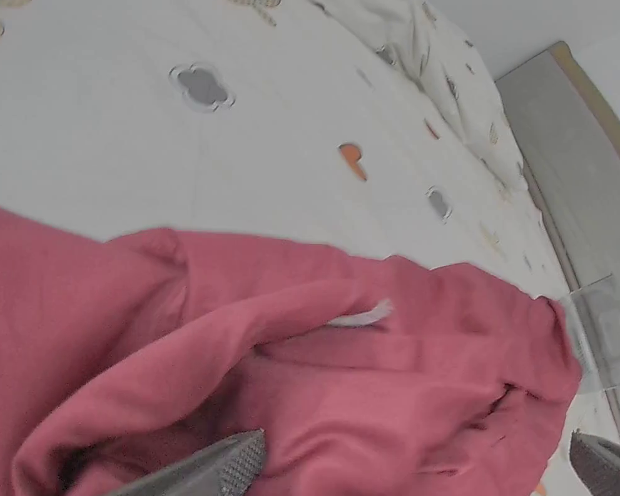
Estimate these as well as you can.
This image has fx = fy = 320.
less depth (the point at <344, 267> vs the point at <531, 396>): the point at <344, 267>
the point at <363, 13> range from camera: 45.0 cm
camera depth of the point at <447, 193>: 40.9 cm
the point at <454, 144> depth: 53.1 cm
